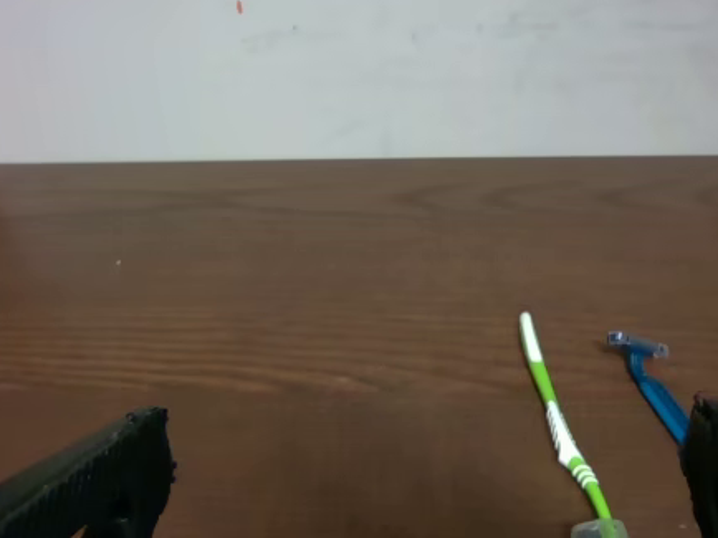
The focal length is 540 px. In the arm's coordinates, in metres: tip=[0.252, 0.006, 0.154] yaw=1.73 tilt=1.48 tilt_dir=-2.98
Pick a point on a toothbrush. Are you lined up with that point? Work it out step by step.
Toothbrush: pixel (560, 429)
Where the gripper would land if it went straight down: below the image
Gap right in the image ≈ 0.076 m
Gap up in the image ≈ 0.128 m
Image right, in the arm's axes = (cos(yaw), sin(yaw)) = (cos(1.73), sin(1.73)) = (-0.159, 0.987)
Image up, in the arm's axes = (-sin(yaw), cos(yaw)) = (-0.987, -0.159)
Move = gap right · image right + gap up · image up = 0.076 · (-0.159, 0.987) + 0.128 · (-0.987, -0.159) = (-0.138, 0.055) m
Target = tip + move = (0.252, 0.006) + (-0.138, 0.055) = (0.114, 0.061) m
Distance to move = √((-0.138)² + 0.055²) = 0.149 m
Lined up (within 0.02 m)? 0.149 ≥ 0.02, so no
